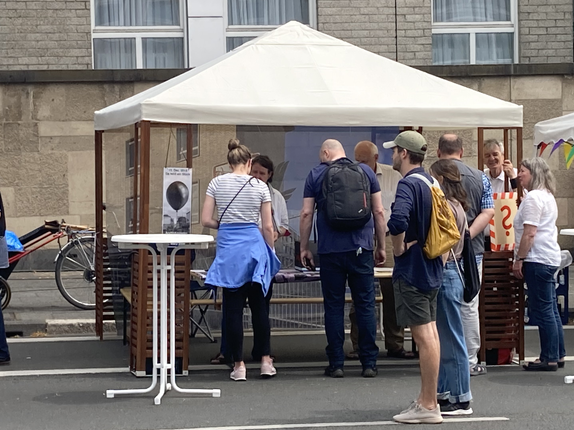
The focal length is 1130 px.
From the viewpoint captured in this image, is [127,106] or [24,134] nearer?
[127,106]

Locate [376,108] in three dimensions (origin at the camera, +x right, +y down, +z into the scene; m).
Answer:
(0.74, -0.87, 9.27)

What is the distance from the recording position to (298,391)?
328 inches

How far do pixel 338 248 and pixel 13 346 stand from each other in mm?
3578

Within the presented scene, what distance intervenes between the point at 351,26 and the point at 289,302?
8.00 m

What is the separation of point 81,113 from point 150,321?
7.34m

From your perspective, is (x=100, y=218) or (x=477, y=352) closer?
(x=477, y=352)

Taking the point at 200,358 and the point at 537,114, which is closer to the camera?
the point at 200,358

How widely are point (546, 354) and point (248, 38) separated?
923 centimetres

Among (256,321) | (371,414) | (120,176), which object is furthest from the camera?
(120,176)

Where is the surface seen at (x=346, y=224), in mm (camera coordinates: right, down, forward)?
(453, 74, 8657)

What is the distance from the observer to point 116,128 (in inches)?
405

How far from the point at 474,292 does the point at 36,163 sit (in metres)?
9.68

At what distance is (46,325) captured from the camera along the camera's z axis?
37.9 feet

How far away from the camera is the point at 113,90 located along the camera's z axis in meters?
16.0

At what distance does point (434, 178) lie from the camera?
764cm

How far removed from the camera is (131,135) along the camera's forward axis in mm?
10316

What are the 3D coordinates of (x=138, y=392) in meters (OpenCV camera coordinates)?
(-1.08, 1.30, 8.28)

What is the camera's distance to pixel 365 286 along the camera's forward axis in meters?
8.83

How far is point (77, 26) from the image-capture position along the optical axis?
54.1ft

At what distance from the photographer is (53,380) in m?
8.85

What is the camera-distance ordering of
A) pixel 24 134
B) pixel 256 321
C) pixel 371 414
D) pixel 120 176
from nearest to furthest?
pixel 371 414
pixel 256 321
pixel 120 176
pixel 24 134

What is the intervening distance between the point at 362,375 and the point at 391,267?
2.18 meters
